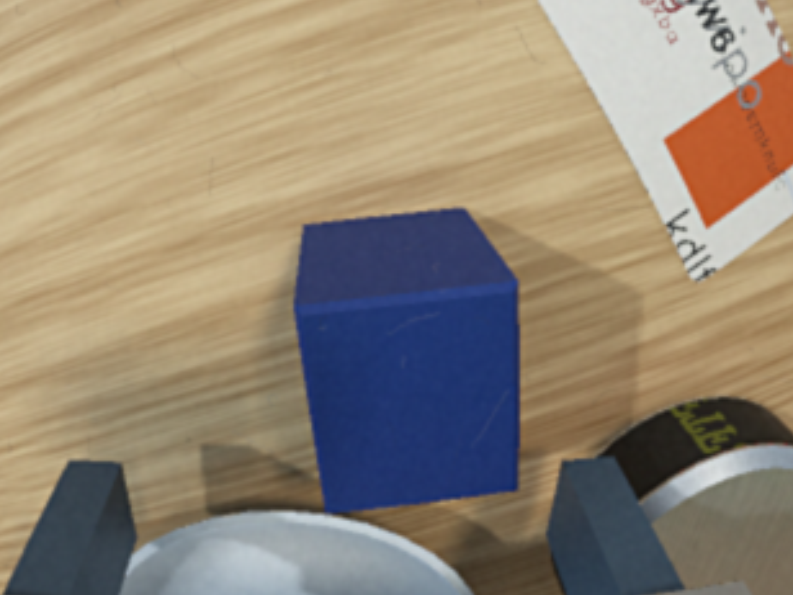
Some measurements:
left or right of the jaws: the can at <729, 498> right
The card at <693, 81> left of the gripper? no
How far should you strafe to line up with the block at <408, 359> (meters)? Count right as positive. +0.011
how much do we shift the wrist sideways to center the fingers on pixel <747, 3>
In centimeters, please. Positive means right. +10.0
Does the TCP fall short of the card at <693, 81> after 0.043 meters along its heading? no
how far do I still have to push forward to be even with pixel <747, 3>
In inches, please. 1.2
